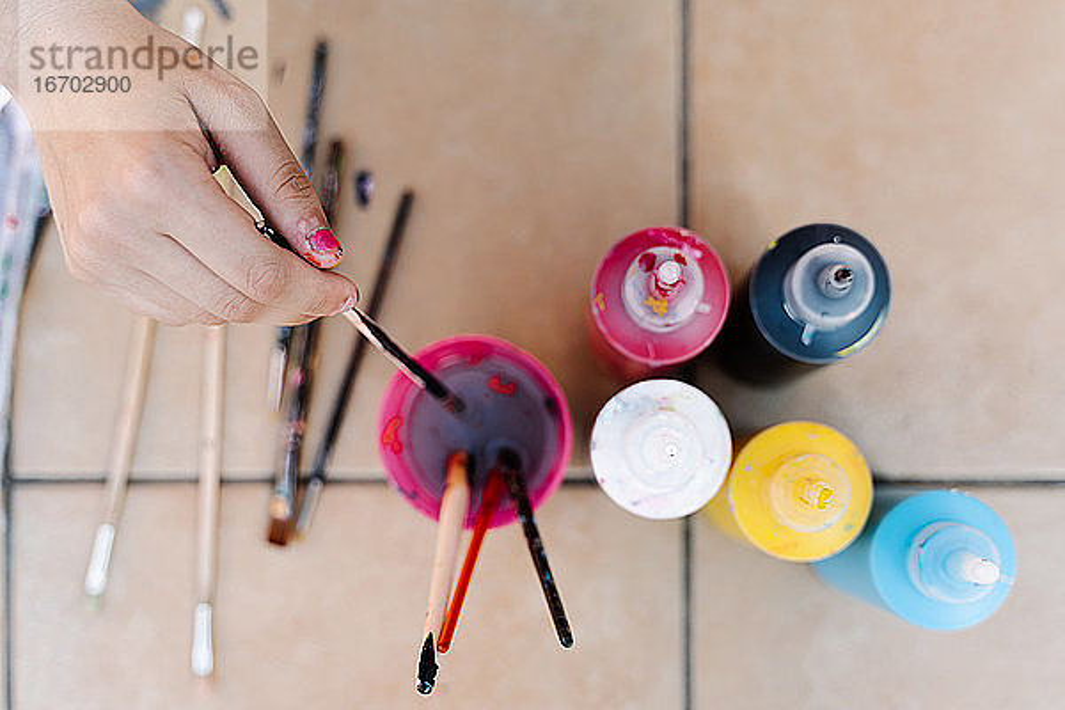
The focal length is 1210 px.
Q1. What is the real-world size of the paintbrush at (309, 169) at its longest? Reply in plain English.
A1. That's around 18.1 cm.

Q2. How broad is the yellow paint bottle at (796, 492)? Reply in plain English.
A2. roughly 6.0 cm

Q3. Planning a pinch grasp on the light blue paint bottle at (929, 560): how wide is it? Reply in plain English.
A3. Approximately 5.8 cm.

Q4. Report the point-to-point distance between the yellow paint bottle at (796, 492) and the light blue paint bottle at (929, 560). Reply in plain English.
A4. It's about 6.4 cm.

